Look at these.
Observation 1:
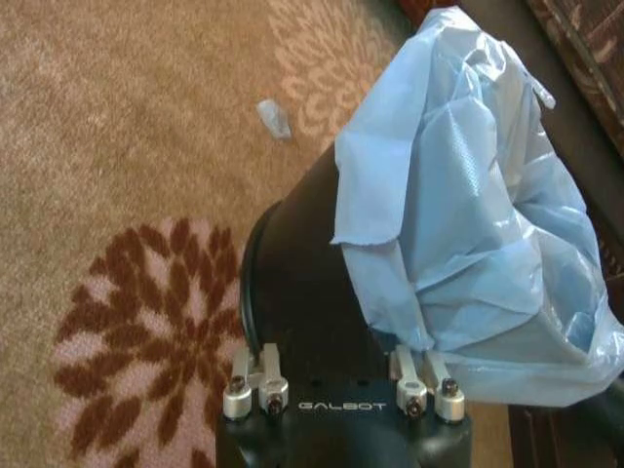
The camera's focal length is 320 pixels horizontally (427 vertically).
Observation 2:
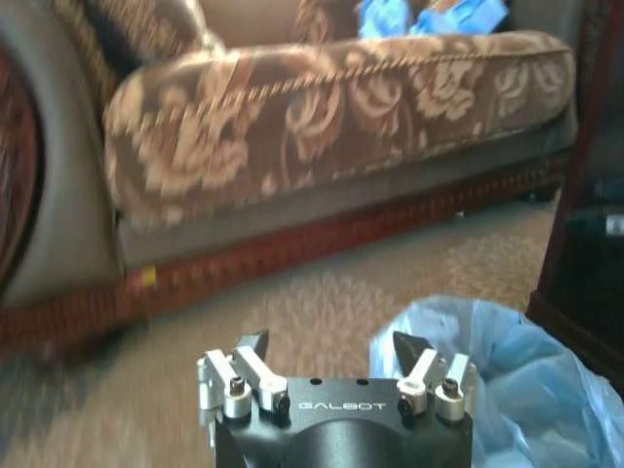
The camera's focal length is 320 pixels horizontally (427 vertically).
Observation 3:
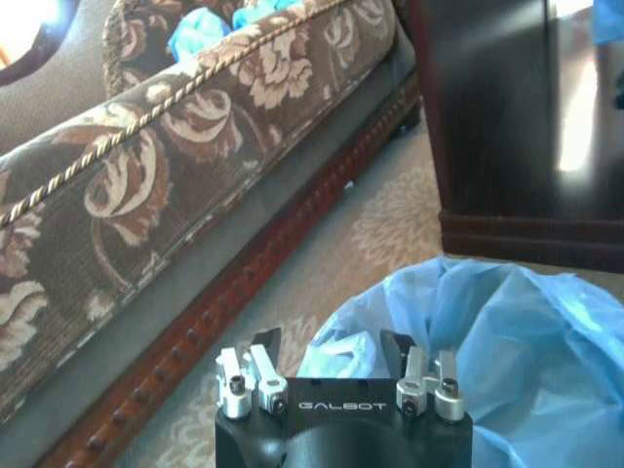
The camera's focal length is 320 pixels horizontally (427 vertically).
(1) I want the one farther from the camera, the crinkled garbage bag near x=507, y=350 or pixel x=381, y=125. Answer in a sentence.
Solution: Out of the crinkled garbage bag near x=507, y=350 and pixel x=381, y=125, the one further from the camera is pixel x=381, y=125.
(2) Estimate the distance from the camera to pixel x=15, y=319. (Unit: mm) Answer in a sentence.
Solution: Pixel x=15, y=319 appears at a camera distance of 402 millimeters.
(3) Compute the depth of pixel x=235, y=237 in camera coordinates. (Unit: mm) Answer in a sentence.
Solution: The depth at pixel x=235, y=237 is 718 millimeters.
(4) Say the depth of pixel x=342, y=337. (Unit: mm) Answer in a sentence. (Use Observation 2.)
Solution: From the lens, pixel x=342, y=337 is about 762 millimeters away.
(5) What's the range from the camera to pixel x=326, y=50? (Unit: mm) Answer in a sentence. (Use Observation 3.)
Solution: Pixel x=326, y=50 lies at roughly 793 millimeters from the camera.
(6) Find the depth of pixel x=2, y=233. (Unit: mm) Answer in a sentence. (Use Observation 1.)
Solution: The distance from the camera to pixel x=2, y=233 comes out to 238 millimeters.
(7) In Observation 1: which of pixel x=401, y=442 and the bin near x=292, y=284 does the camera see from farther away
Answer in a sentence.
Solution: Comparing the bin near x=292, y=284 and pixel x=401, y=442, the more distant object is the bin near x=292, y=284.
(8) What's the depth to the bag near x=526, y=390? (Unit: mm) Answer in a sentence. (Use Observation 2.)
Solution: The bag near x=526, y=390 lies at roughly 338 millimeters from the camera.
